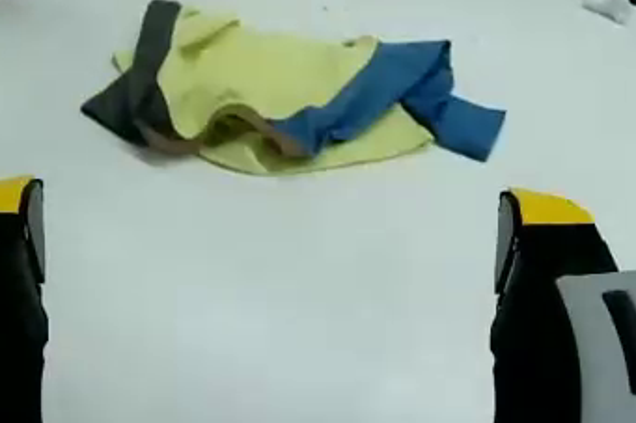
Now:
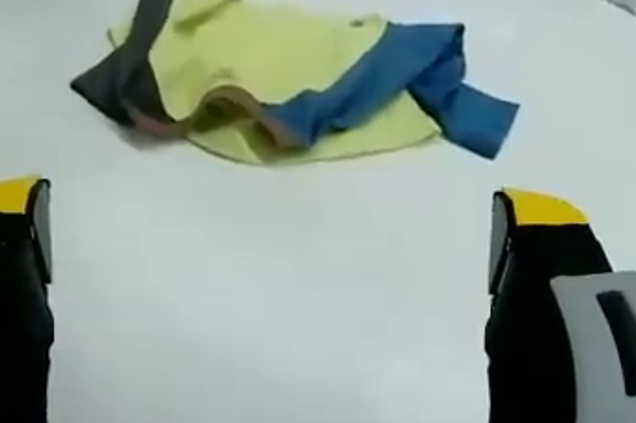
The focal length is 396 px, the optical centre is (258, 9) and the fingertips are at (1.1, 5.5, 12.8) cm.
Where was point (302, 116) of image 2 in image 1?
[304, 130]
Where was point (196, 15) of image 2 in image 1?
[198, 40]
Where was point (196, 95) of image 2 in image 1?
[205, 114]
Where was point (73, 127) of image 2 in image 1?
[85, 148]
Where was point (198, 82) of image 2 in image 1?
[206, 102]
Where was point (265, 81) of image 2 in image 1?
[269, 98]
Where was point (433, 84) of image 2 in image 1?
[424, 97]
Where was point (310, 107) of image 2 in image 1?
[311, 121]
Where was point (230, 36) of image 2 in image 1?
[232, 59]
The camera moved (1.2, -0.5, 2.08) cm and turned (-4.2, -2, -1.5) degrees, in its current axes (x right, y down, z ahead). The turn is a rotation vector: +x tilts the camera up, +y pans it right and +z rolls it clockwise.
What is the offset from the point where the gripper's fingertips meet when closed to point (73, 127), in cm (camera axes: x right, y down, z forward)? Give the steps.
Match in image 1: (85, 148)
Lens distortion: significant, but it mostly cancels in the depth
Corrected for the turn = (85, 148) rotated by (4.2, 2, 1.5) degrees = (102, 110)
Disparity in x = 102 - 73 = 29 px
Pixels from centre = 102 - 258 = -156 px
Depth = (focal length * move right - pixels from centre * move ahead) / disparity = (396 * 1.2 - (-156) * 2.08) / 29 = (475.2 - (-324.48)) / 29 = 799.68 / 29 = 27.6 cm
Right of the camera ~ -14.5 cm
Down from the camera ~ 9.3 cm
Offset = (right, down, depth) - fingertips = (-14.5, 9.3, 27.6) - (1.1, 5.5, 12.8) = (-15.6, 3.8, 14.8) cm
Between the fingers? no
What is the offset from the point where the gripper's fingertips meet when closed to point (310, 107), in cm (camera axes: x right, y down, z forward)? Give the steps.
Match in image 1: (311, 121)
Lens distortion: too large to triangulate
Estimated depth ~ 28.9 cm
Right of the camera ~ 3.9 cm
Down from the camera ~ 7.4 cm
Offset = (right, down, depth) - fingertips = (3.9, 7.4, 28.9) - (1.1, 5.5, 12.8) = (2.8, 1.9, 16.1) cm
Between the fingers? no
